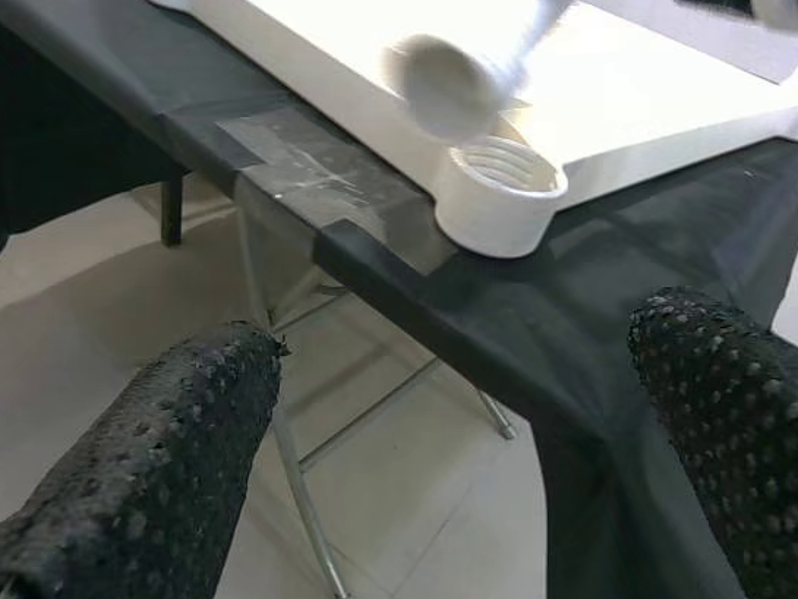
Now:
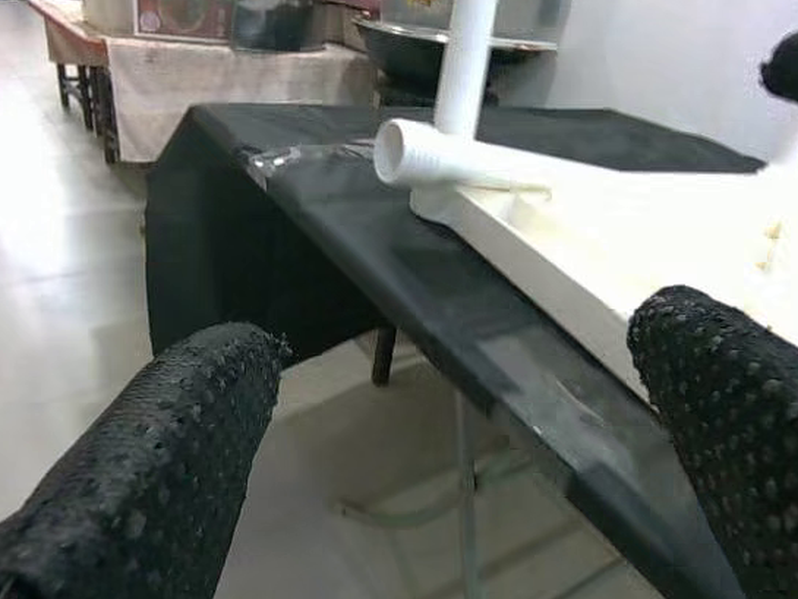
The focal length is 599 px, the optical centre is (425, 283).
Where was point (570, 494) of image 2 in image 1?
[315, 255]
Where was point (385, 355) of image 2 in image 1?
[174, 213]
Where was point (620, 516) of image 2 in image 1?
[363, 264]
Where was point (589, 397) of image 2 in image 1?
[341, 168]
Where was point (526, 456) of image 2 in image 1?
[272, 228]
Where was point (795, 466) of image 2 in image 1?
on the gripper
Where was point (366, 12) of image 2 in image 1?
out of view
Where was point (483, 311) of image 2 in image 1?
[228, 94]
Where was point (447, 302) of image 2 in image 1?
[183, 85]
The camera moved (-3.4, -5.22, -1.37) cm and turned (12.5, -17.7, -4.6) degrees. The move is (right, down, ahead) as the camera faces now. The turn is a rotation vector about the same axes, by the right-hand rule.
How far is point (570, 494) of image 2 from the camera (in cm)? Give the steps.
In image 1: (315, 255)
Lens distortion: small
Without the rotation = (315, 255) rotated by (-12.5, 17.7, 4.6) degrees = (499, 386)
Parallax in y = 386 − 494 = -108 px
Pixels from centre = 386 − 283 = 103 px
Depth = (focal length × move down − pixels from centre × move ahead) ÷ parallax = (599 × (-5.22) − 103 × (-1.37)) ÷ (-108) = (-3126.78 − (-141.11)) ÷ (-108) = -2985.67 ÷ (-108) = 27.6 cm
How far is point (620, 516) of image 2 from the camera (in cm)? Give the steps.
In image 1: (363, 264)
Lens distortion: small
Without the rotation = (363, 264) rotated by (-12.5, 17.7, 4.6) degrees = (547, 400)
Parallax in y = 400 − 516 = -116 px
Pixels from centre = 400 − 283 = 117 px
Depth = (focal length × move down − pixels from centre × move ahead) ÷ parallax = (599 × (-5.22) − 117 × (-1.37)) ÷ (-116) = (-3126.78 − (-160.29)) ÷ (-116) = -2966.49 ÷ (-116) = 25.6 cm
